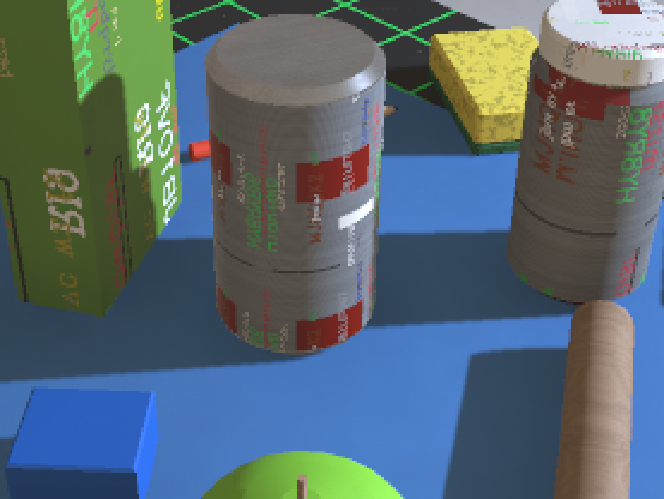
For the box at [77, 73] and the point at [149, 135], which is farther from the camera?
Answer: The point at [149, 135]
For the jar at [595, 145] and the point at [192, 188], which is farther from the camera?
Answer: The point at [192, 188]
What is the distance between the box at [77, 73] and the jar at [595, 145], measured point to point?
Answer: Around 196 mm
